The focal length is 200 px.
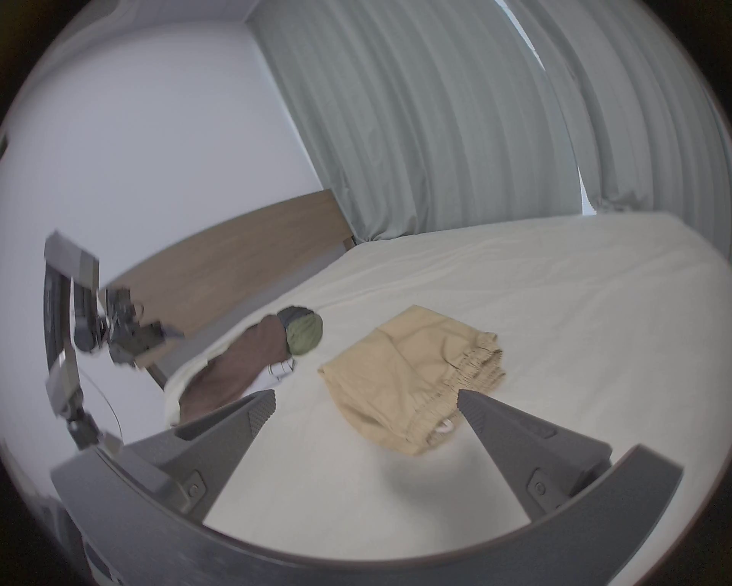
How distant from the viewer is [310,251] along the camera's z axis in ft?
3.942

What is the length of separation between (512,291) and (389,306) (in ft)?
1.017

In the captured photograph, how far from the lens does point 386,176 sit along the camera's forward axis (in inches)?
43.14

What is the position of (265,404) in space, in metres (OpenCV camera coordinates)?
(-0.048, 0.054, 0.082)

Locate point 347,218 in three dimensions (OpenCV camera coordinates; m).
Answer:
(-0.130, -0.553, 1.389)

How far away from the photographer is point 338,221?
1372 millimetres

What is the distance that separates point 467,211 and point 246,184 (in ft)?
4.133

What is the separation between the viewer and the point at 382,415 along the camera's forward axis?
8.79 inches

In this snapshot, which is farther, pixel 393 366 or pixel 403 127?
pixel 403 127

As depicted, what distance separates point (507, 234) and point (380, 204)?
801mm

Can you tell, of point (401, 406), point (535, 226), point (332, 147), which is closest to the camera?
point (401, 406)

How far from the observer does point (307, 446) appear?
25.0 centimetres

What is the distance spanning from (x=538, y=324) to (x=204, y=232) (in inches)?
48.20

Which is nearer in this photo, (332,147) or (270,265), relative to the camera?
(270,265)

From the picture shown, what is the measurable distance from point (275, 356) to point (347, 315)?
0.228 metres

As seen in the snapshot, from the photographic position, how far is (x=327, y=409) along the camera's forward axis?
30.4 centimetres

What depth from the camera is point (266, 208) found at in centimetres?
99.6

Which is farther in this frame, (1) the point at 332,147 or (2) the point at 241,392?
(1) the point at 332,147

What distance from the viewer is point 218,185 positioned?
2.697 feet

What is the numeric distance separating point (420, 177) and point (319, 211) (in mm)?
679

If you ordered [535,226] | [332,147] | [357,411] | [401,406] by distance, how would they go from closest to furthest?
[401,406] → [357,411] → [535,226] → [332,147]

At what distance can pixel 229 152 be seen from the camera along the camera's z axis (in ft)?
2.774

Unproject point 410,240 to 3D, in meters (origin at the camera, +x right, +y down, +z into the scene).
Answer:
(0.262, -0.303, 1.092)
